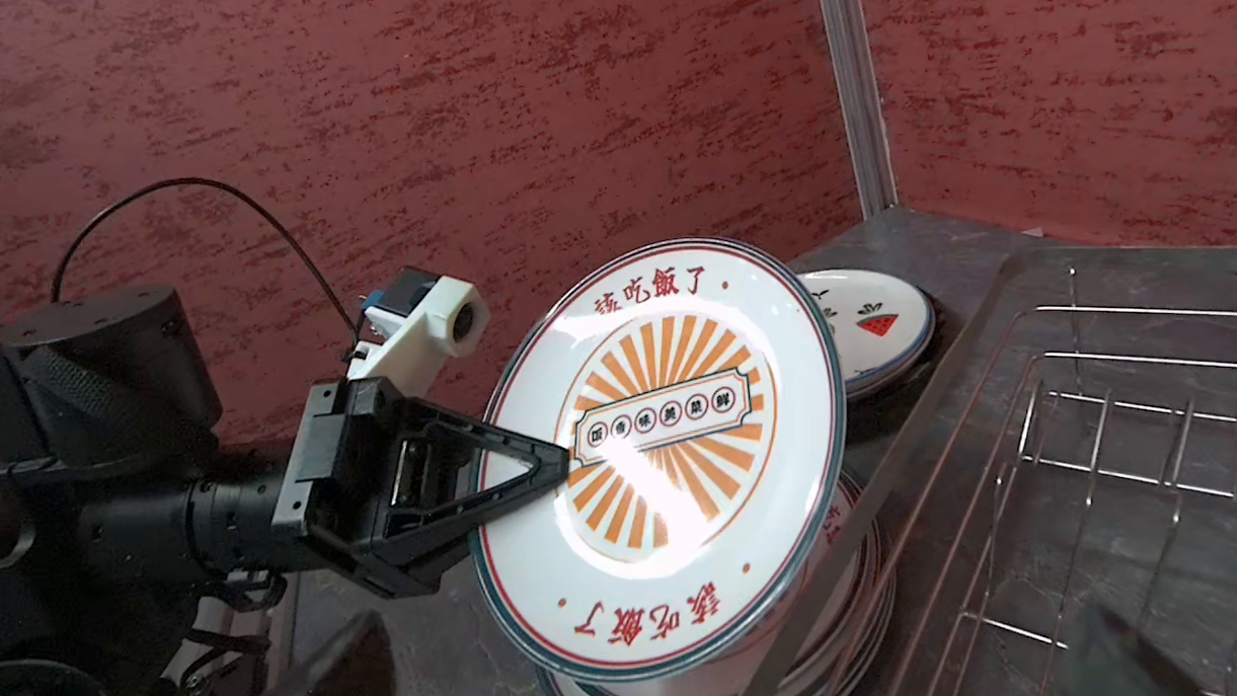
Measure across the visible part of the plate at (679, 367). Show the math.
Physical span ~ 18.1 cm
Edges: (640, 679), (682, 240)
Span in the image = sqrt((682 - 640)**2 + (679 - 240)**2) = 441 px
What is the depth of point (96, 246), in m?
0.554
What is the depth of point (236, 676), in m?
0.443
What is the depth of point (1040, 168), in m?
0.689
